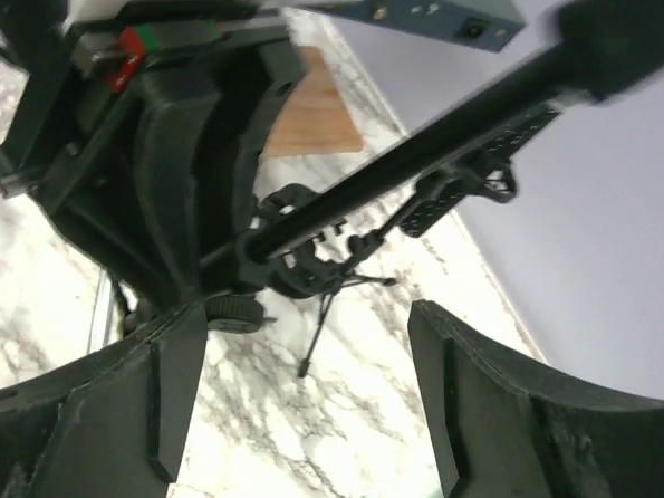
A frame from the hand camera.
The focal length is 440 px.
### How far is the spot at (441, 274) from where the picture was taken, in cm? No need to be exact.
Approximately 68 centimeters

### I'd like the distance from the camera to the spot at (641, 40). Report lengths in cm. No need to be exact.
Approximately 7 centimeters

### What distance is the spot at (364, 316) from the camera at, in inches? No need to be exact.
Approximately 23 inches

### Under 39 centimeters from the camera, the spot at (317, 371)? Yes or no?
No

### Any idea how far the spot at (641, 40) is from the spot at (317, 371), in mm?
Approximately 493 millimeters

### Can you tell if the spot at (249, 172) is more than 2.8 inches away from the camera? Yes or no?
Yes

